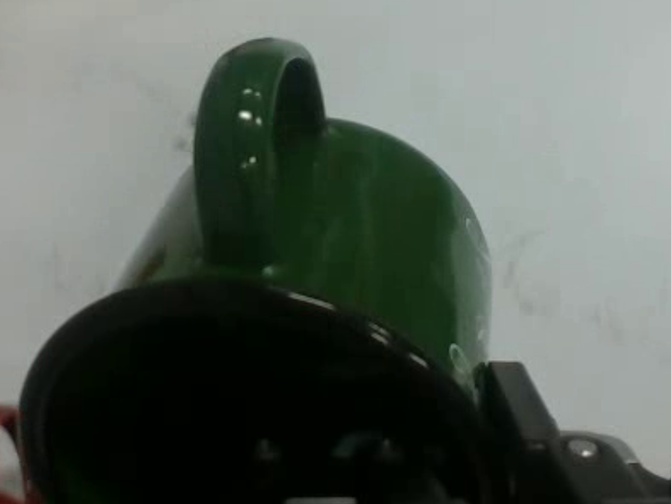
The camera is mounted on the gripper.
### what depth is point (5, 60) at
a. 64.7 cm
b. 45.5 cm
b

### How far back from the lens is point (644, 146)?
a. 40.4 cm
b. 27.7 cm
a

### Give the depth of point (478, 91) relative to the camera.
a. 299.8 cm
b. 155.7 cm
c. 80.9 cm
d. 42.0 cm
d

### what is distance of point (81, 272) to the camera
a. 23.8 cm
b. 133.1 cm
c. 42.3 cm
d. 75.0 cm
c

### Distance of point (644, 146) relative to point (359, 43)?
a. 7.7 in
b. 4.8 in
b

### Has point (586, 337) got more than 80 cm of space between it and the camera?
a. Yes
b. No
b

